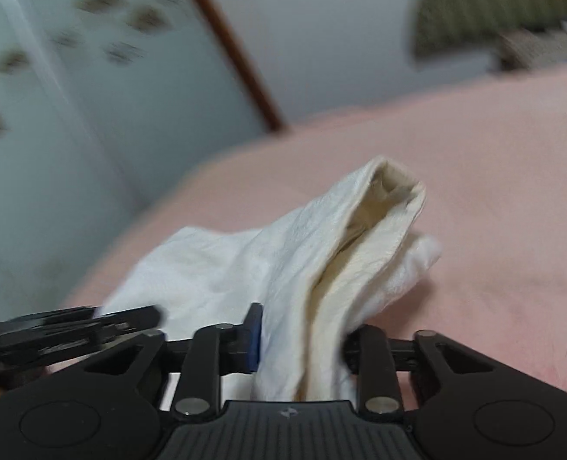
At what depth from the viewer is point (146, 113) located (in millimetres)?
1084

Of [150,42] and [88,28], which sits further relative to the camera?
[150,42]

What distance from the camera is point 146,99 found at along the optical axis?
1084 millimetres

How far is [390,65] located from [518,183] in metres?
1.140

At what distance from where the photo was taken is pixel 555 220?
0.167 m

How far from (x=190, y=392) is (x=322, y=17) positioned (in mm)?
1419

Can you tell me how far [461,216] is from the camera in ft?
0.739

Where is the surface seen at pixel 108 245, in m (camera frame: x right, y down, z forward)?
(-0.567, 0.047, 0.942)

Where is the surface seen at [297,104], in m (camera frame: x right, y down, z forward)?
(0.066, -0.605, 1.481)

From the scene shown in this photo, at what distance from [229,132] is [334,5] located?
2.383 feet

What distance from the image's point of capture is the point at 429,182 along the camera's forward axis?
0.281m

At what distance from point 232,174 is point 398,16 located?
3.184 feet

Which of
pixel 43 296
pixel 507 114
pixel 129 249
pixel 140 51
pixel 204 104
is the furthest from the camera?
pixel 204 104

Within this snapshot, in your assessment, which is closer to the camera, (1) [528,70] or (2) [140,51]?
(1) [528,70]

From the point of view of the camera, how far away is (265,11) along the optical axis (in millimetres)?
1216

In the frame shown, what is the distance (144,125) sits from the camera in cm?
107.4

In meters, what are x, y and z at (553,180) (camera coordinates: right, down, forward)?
(0.215, -0.041, 0.191)

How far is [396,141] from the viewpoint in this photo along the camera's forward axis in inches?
14.91

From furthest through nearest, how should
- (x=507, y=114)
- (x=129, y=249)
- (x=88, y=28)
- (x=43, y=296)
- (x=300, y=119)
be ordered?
(x=300, y=119) > (x=88, y=28) > (x=43, y=296) > (x=129, y=249) > (x=507, y=114)

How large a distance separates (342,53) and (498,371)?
139.5 centimetres

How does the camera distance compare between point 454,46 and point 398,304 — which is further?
point 454,46

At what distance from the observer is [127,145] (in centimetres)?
101.9

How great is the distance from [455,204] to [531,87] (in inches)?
10.73
